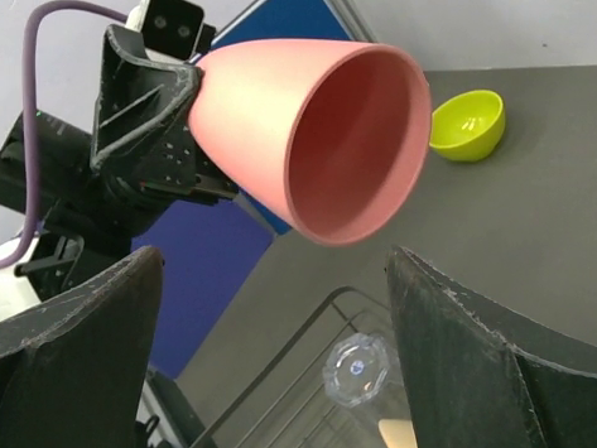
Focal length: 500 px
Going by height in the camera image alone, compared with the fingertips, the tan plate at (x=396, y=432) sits lower.
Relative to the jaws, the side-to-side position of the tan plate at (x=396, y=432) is 7 cm right.
